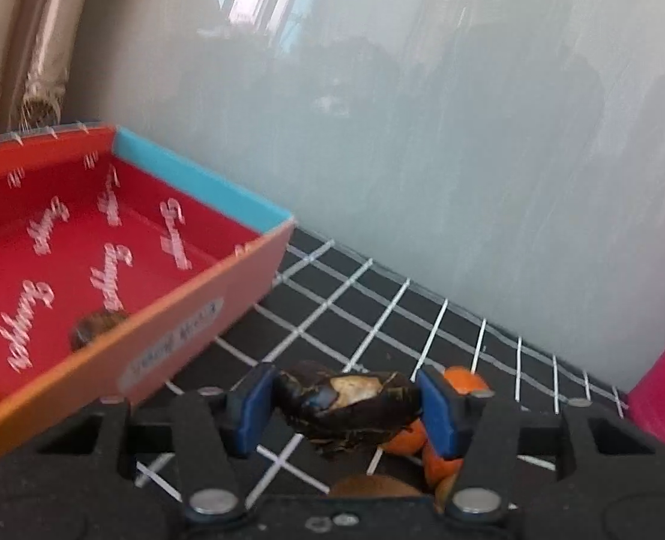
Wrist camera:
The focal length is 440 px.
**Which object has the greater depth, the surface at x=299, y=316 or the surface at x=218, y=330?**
The surface at x=299, y=316

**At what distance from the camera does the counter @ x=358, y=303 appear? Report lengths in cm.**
Approx. 34.3 cm

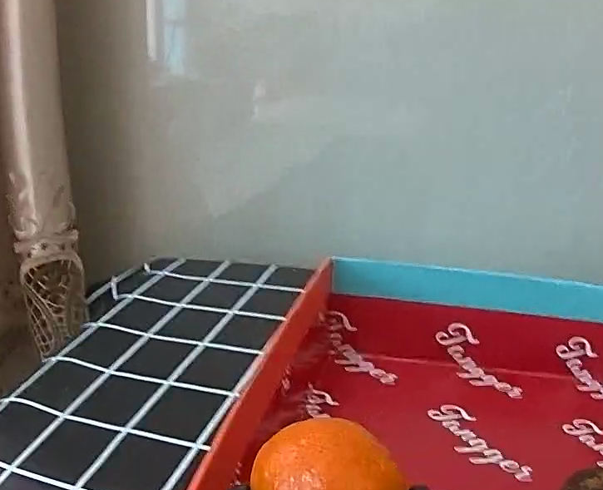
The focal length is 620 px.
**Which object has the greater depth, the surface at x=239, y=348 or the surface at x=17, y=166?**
The surface at x=17, y=166

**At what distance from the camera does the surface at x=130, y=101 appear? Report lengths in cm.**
Approx. 54.7 cm

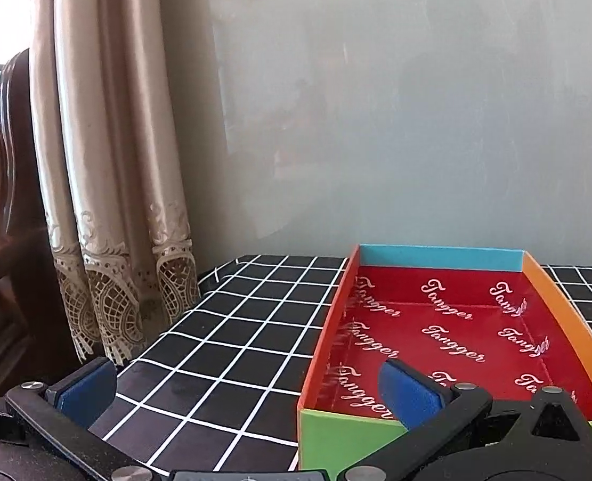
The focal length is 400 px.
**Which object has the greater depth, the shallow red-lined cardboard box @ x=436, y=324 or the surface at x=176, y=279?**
The surface at x=176, y=279

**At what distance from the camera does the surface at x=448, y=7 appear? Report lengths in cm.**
Approx. 43.6 cm

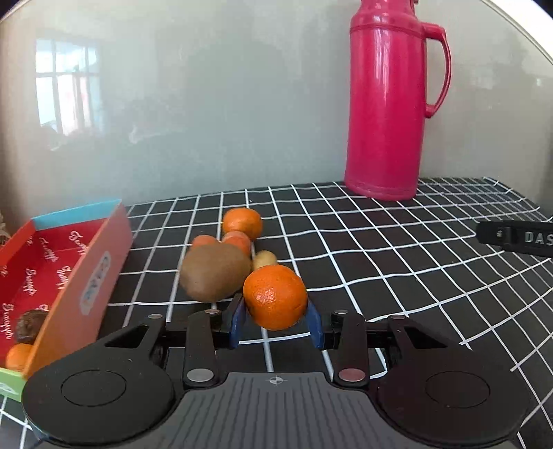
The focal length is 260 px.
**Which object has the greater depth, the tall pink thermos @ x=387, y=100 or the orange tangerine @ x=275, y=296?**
The tall pink thermos

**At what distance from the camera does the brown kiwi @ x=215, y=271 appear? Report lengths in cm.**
Approx. 19.2 cm

